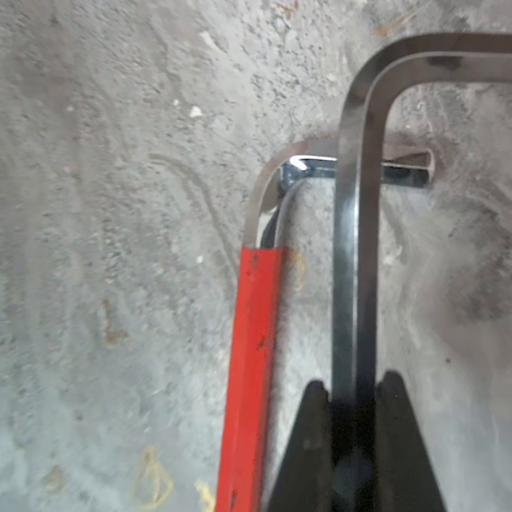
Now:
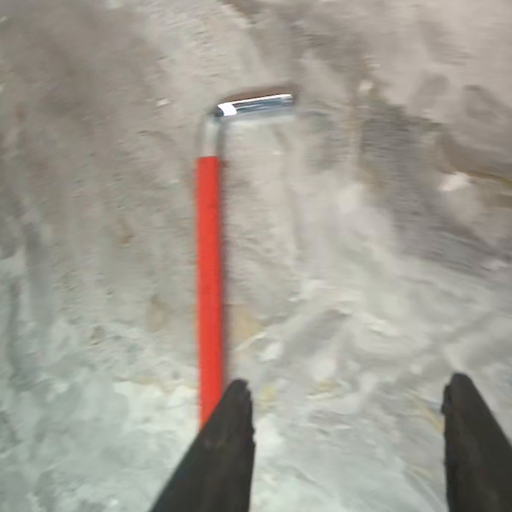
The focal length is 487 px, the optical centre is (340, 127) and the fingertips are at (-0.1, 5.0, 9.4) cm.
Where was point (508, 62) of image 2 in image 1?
out of view
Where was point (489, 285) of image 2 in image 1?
out of view
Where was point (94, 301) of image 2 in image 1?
[55, 422]
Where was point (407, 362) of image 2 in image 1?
out of view
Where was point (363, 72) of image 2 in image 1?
out of view
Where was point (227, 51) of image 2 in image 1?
[322, 43]
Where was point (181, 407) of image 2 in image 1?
out of view
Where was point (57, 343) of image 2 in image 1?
out of view
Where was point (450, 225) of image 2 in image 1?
out of view
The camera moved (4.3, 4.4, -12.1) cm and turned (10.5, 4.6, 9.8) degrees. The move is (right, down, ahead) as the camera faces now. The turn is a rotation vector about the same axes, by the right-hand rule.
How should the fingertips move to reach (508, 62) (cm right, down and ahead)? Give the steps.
Match in image 1: out of view, so can't triangulate
Depth: about 23.7 cm
Right of the camera: about 8.2 cm
Down from the camera: about -3.0 cm
From the fingertips = (right, down, depth) - fingertips = (8.2, -3.0, 23.7) - (-0.1, 5.0, 9.4) = (8.3, -8.0, 14.3) cm
Would the fingertips close on that exact spot? no
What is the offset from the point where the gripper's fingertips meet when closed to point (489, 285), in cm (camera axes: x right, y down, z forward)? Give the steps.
Match in image 1: out of view, so can't triangulate
Depth: about 21.5 cm
Right of the camera: about 6.6 cm
Down from the camera: about 6.5 cm
From the fingertips = (right, down, depth) - fingertips = (6.6, 6.5, 21.5) - (-0.1, 5.0, 9.4) = (6.7, 1.5, 12.1) cm
Would the fingertips close on that exact spot? no
